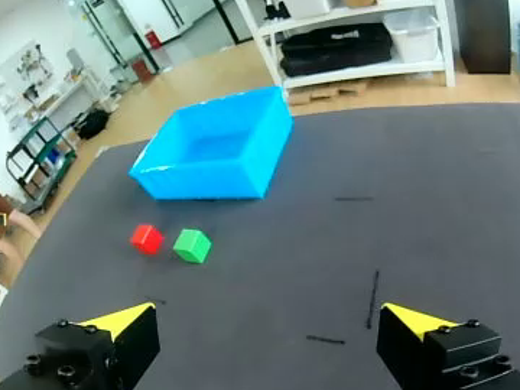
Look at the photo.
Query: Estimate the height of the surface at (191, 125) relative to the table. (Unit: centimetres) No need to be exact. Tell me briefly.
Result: It's 4 cm up.
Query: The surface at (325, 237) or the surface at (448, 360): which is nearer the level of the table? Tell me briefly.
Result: It's the surface at (325, 237).
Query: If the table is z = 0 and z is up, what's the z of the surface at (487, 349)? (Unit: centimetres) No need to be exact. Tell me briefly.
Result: Its height is 18 cm.
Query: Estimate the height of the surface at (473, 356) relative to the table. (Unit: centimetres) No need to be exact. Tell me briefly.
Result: It's 18 cm up.
